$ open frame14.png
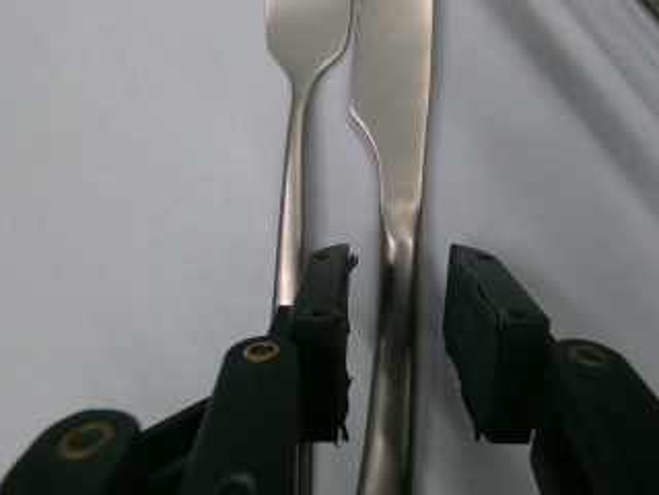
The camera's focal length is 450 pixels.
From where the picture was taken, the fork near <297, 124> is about 121 mm away.
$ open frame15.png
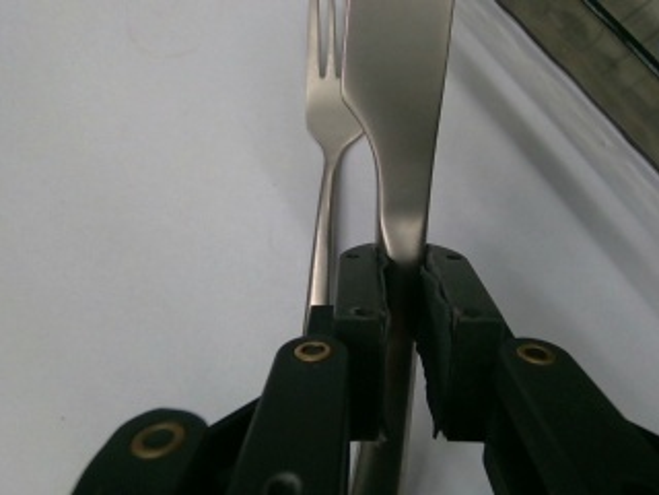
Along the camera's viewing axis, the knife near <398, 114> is 86 mm out.
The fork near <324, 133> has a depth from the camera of 159 mm.
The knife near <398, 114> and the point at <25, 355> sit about 158 mm from each other.
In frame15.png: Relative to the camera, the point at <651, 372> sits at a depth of 134 mm.
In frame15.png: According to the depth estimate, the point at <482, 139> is 152 mm from the camera.
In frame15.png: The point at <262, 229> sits 157 mm from the camera.
